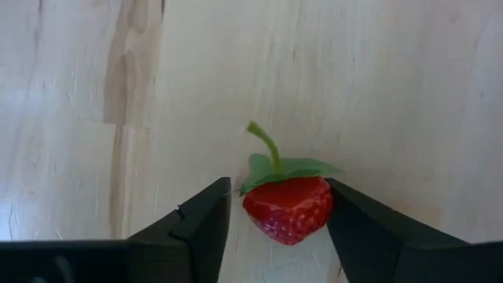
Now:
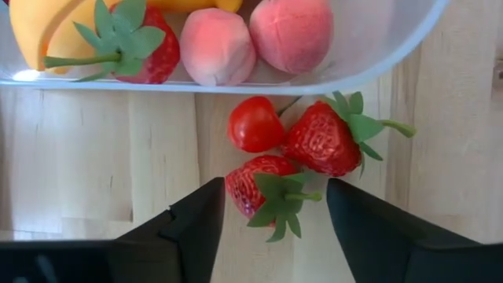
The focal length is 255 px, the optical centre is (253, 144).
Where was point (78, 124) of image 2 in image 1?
out of view
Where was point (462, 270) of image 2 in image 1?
on the gripper
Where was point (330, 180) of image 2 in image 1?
on the gripper
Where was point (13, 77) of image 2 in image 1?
out of view
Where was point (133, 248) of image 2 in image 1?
on the gripper
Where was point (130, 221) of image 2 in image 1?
out of view
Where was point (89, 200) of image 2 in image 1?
out of view
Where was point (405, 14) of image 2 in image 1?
out of view
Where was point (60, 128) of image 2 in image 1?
out of view
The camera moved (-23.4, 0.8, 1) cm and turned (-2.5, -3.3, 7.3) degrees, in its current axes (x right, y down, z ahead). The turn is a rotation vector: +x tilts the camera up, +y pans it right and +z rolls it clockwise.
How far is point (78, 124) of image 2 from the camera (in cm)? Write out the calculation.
Match in image 1: out of view, so can't triangulate
Depth ≈ 13.5 cm
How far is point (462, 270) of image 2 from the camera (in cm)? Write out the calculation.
Match in image 1: it moves with the camera, so can't triangulate
Depth ≈ 4.5 cm
